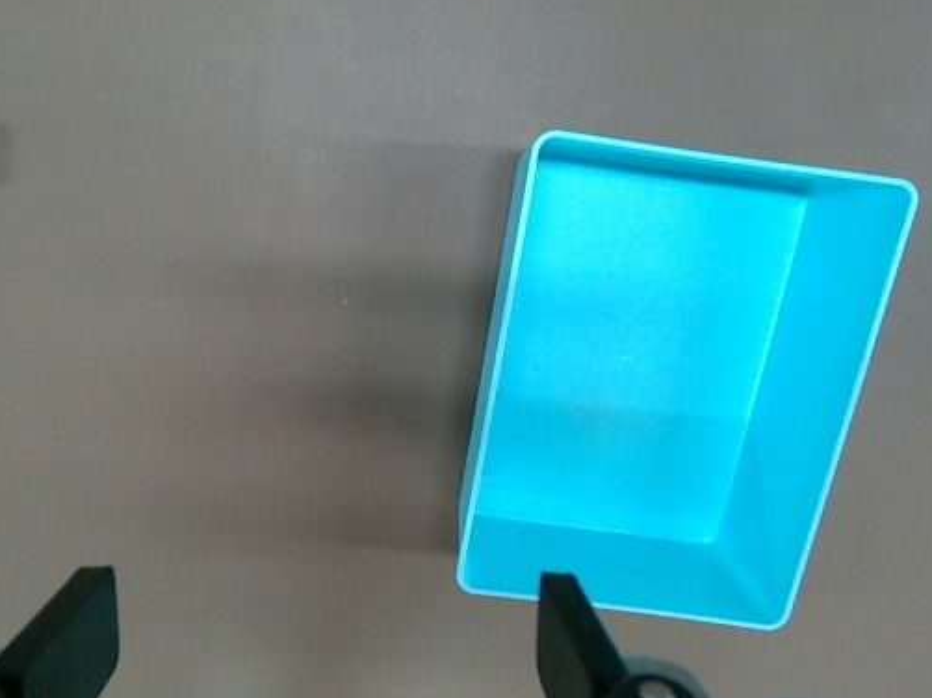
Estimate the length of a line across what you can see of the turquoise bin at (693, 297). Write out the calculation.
Actual size ≈ 24.3 cm
Opposite edges: (487, 351), (852, 413)
Size in the image = sqrt((852 - 487)^2 + (413 - 351)^2) = 370 px
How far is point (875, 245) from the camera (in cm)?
45.6
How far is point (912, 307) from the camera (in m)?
0.551
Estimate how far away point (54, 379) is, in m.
0.582
